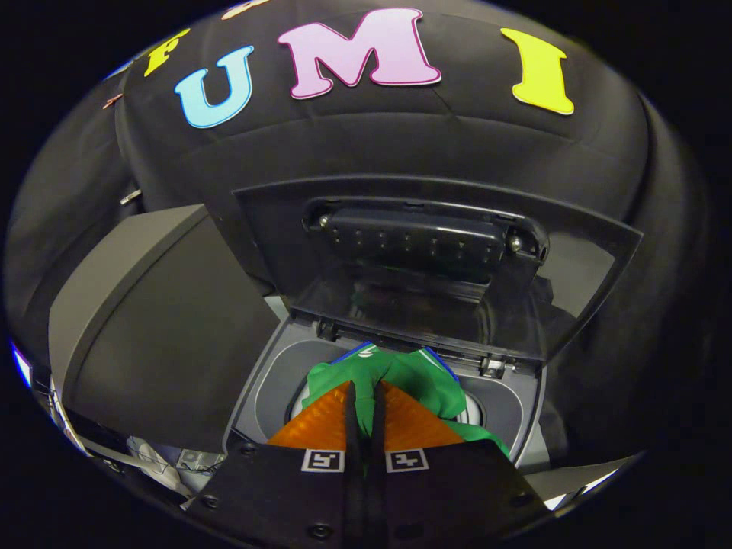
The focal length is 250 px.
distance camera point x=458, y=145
Roughly 18.9 inches.
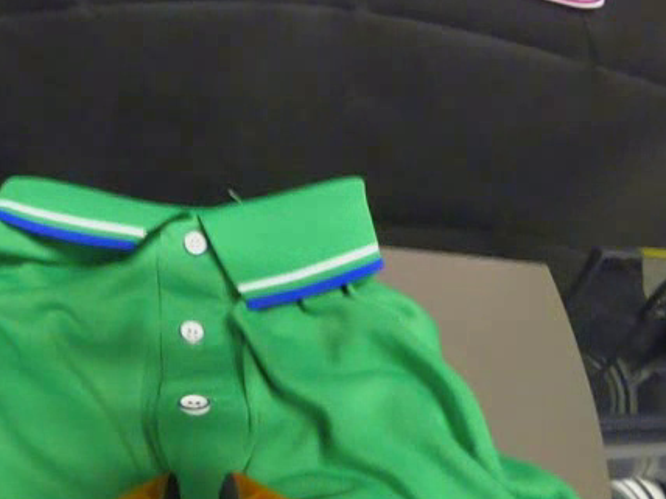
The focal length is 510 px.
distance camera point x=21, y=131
Roughly 23.4 inches.
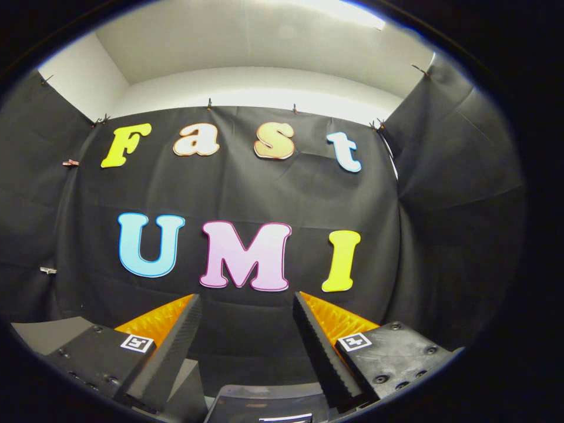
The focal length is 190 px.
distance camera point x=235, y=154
Roughly 32.3 inches.
